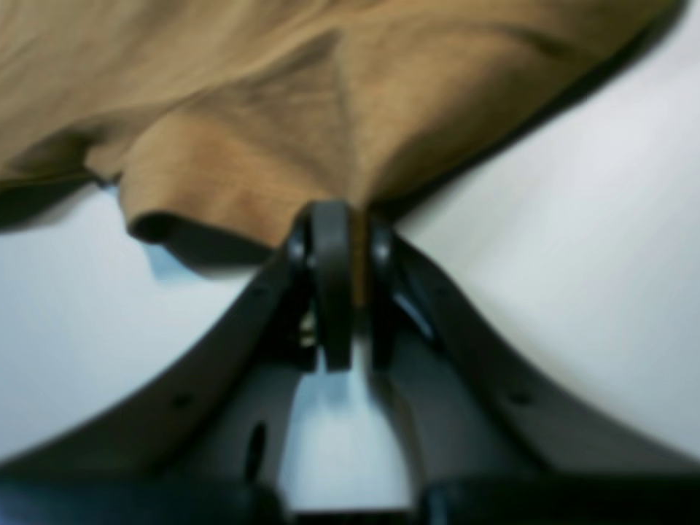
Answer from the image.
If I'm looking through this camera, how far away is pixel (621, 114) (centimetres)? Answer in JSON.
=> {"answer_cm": 11.1}
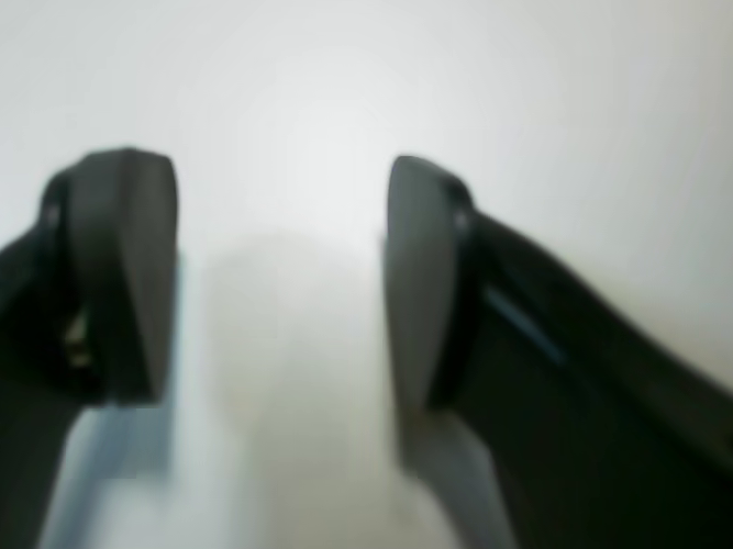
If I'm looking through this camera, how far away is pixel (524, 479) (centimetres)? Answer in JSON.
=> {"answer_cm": 8.1}
